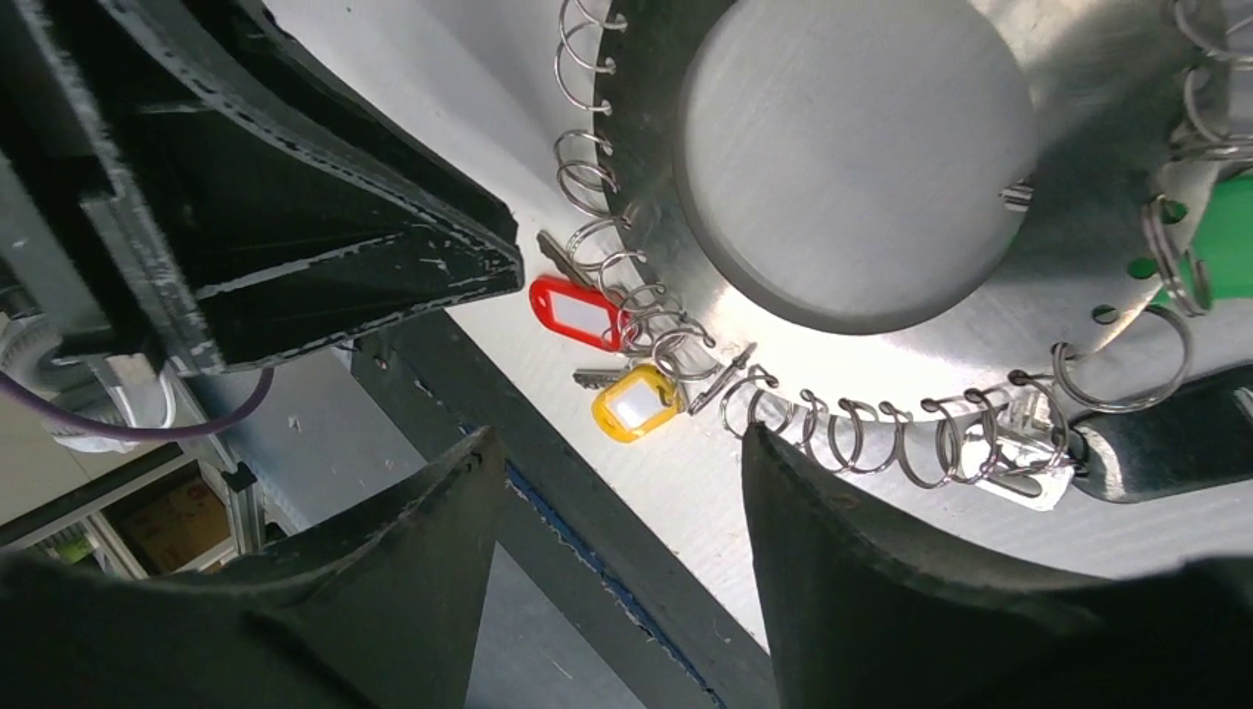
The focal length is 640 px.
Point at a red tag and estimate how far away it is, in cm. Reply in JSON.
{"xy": [577, 313], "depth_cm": 23.2}
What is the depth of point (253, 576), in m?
0.06
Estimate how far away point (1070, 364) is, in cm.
14.2
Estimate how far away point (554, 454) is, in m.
0.29
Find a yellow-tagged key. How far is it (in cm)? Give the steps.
Position in the image: (637, 405)
Endpoints: (619, 381), (655, 429)
Apparent size = √((655 - 619)² + (429 - 381)²) = 60 px
Real size ≈ 2.2 cm
Distance = focal length × real size / apparent size = 640 × 2.2 / 60 = 23.5 cm
